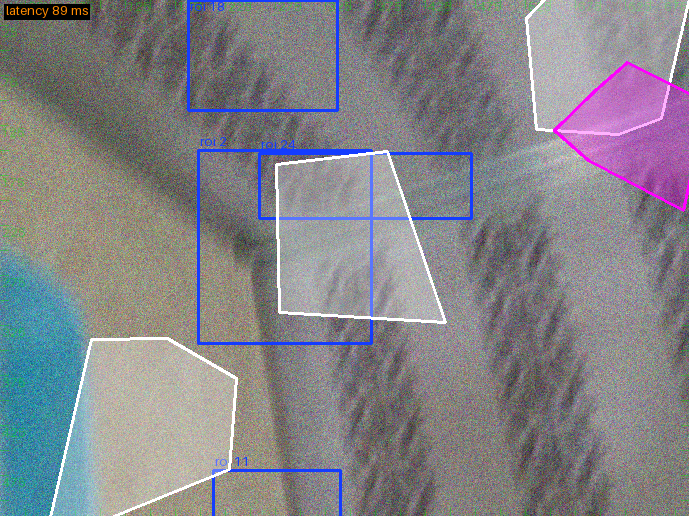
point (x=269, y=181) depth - 0.837m.
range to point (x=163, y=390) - 0.646m.
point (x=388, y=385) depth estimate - 0.860m.
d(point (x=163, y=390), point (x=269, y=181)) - 0.247m.
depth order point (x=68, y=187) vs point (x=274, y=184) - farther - Point (x=274, y=184).
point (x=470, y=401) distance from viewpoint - 0.832m.
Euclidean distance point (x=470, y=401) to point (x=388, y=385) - 0.072m.
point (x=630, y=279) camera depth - 0.818m.
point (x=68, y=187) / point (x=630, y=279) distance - 0.445m.
